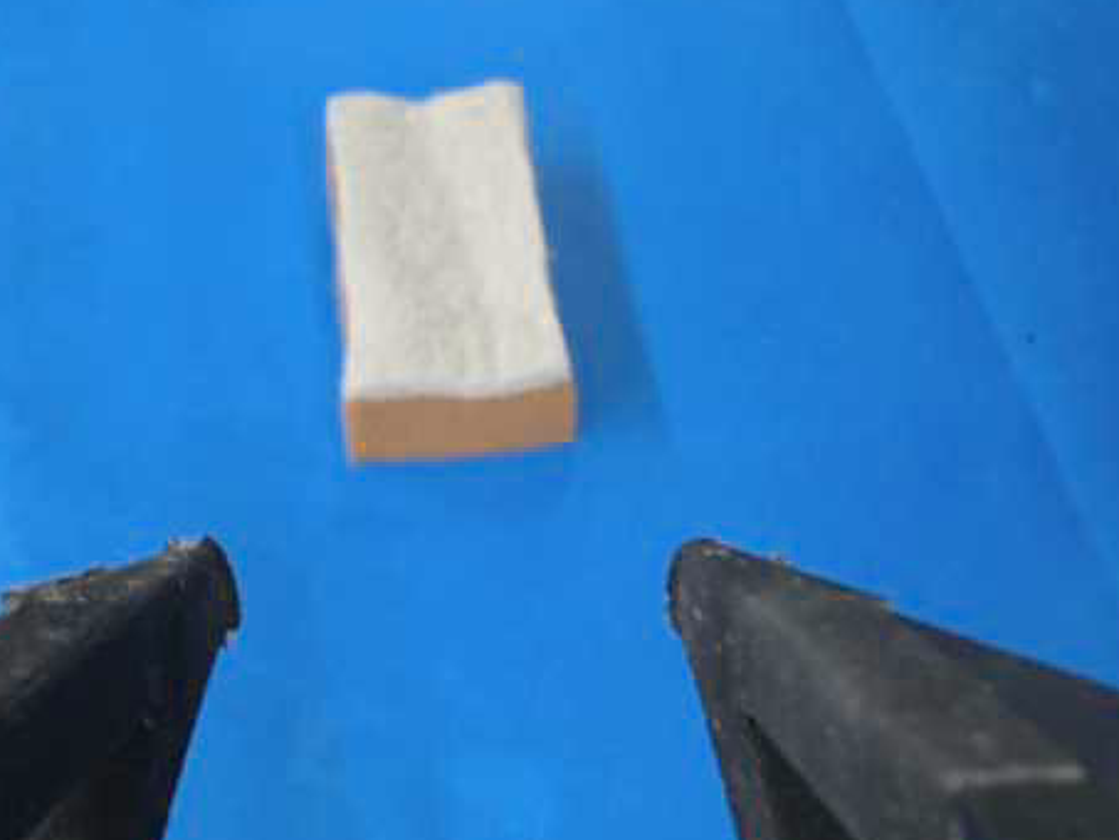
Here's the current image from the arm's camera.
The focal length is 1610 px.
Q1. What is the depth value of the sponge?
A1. 39.1 cm.

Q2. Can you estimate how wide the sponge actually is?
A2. 5.3 cm.

